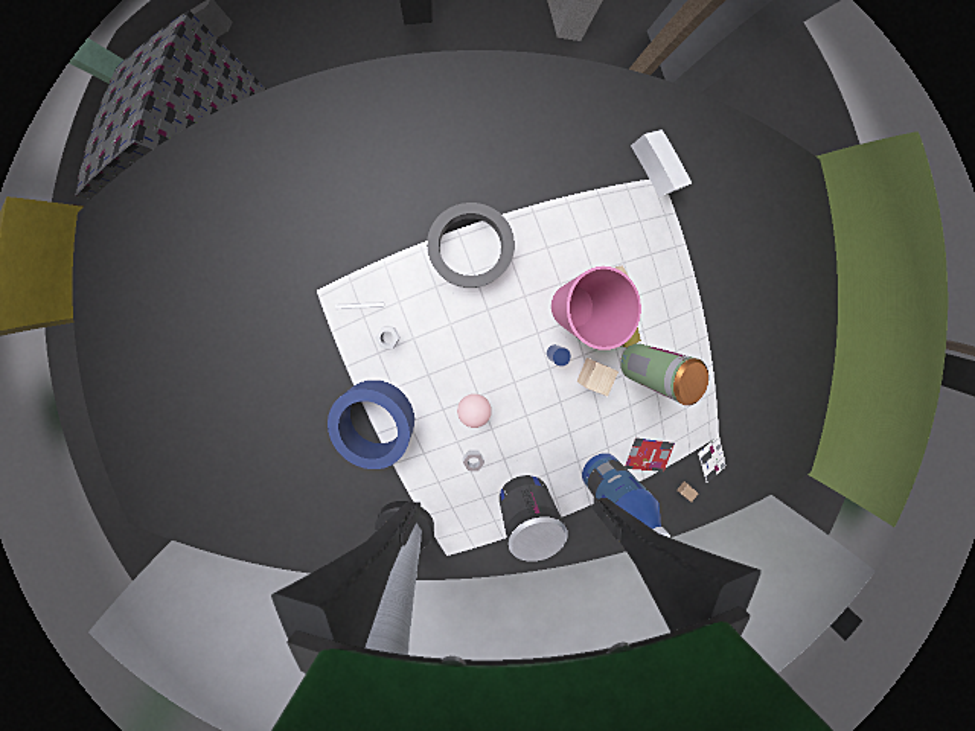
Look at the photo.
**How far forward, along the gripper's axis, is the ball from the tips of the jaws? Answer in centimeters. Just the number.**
22.6

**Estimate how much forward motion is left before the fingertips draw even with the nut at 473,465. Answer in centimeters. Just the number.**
28.1

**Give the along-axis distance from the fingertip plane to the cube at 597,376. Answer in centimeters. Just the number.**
23.8

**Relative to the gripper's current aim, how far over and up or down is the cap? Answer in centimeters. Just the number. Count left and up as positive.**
[-7.5, 8.8]

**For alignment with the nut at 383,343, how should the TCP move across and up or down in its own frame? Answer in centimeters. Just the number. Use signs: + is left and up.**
[13.9, 10.3]

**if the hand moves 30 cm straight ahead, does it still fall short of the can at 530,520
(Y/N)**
N

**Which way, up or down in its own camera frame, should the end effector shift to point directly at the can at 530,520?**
down

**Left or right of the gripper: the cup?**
right

